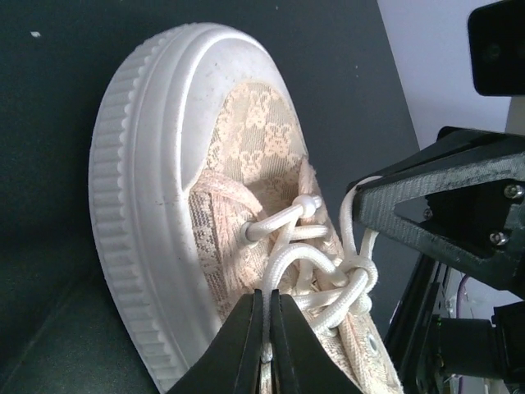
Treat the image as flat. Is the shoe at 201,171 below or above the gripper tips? The shoe at 201,171 appears above the gripper tips in the image.
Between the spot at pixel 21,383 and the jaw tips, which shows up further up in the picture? The jaw tips are further up in the picture.
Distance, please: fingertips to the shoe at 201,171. 0.046 meters, roughly.
